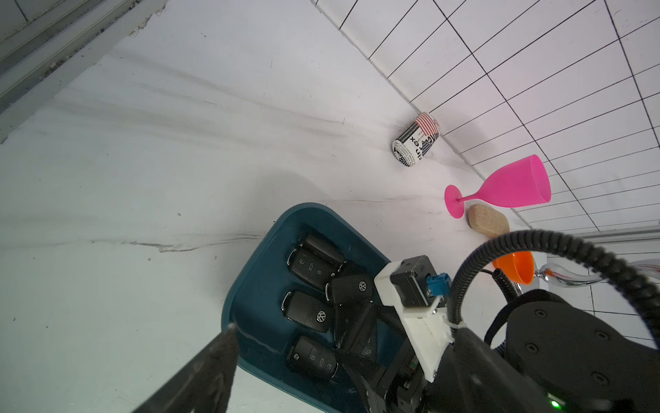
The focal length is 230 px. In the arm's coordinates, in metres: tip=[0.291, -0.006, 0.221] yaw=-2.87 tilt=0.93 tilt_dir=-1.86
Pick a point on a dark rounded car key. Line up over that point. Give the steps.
Dark rounded car key: pixel (349, 288)
Spot straight below the gripper: (236, 301)
Offset right in the picture ≈ 0.129 m
Offset up in the picture ≈ 0.009 m
Picture right, in the arm's axes = (cos(yaw), sin(yaw)) = (cos(-2.87), sin(-2.87)) = (-0.963, -0.268)
Picture up, in the arm's axes = (-sin(yaw), cos(yaw)) = (0.268, -0.963)
Move = offset right × picture right + offset up × picture up = 0.129 × (-0.963, -0.268) + 0.009 × (0.268, -0.963) = (-0.122, -0.043) m
Target = tip + move = (0.291, -0.006) + (-0.122, -0.043) = (0.169, -0.049) m
Length of the move = √((-0.122)² + (-0.043)²) = 0.129 m
Lined up before the move (within 0.02 m)? 0.129 ≥ 0.02, so no
